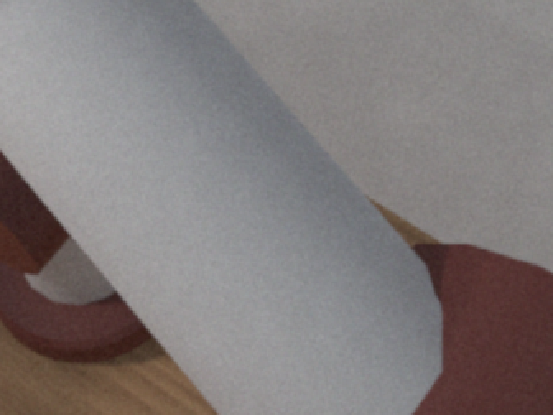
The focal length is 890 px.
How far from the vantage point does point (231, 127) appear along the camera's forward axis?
231 mm

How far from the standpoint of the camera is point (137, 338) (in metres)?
0.52

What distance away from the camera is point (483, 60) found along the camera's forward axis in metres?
1.55

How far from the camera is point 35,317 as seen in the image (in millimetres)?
506

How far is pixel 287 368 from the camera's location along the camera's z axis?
0.22 metres

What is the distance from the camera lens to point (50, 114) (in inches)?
9.07

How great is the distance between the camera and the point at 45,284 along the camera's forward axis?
0.48 metres
